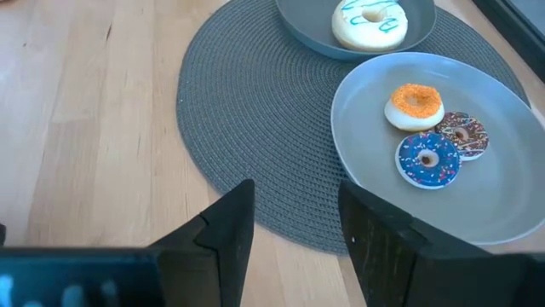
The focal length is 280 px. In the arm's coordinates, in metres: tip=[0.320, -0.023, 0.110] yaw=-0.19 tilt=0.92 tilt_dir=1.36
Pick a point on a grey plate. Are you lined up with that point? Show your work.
Grey plate: pixel (487, 209)
Where the gripper would land if it went straight down: (282, 260)
Gap right in the picture ≈ 0.169 m
Gap up in the picture ≈ 0.039 m
Picture right, in the arm's axes = (cos(yaw), sin(yaw)) = (cos(-0.19), sin(-0.19)) = (0.982, -0.189)
Picture up, in the arm's axes = (-sin(yaw), cos(yaw)) = (0.189, 0.982)
Move = gap right × picture right + gap up × picture up = 0.169 × (0.982, -0.189) + 0.039 × (0.189, 0.982) = (0.173, 0.006) m
Target = tip + move = (0.320, -0.023) + (0.173, 0.006) = (0.493, -0.017) m
Distance to move = √(0.173² + 0.006²) = 0.173 m
Lined up (within 0.02 m)? 0.173 ≥ 0.02, so no
